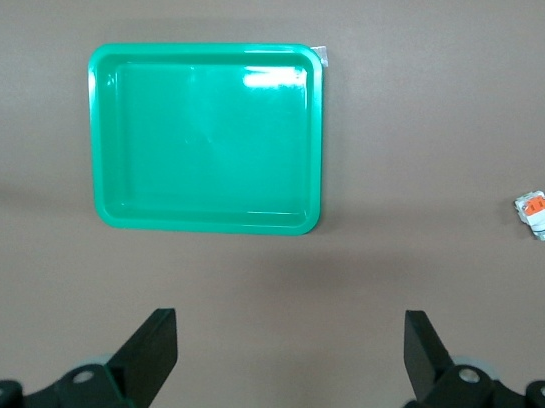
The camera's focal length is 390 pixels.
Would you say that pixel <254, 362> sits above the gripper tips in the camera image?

No

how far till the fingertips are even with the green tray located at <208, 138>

About 41.2 cm

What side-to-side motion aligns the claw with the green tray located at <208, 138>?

Left: 14.8 cm

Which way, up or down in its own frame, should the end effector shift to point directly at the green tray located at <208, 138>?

Up

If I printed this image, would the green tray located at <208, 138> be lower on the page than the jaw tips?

No

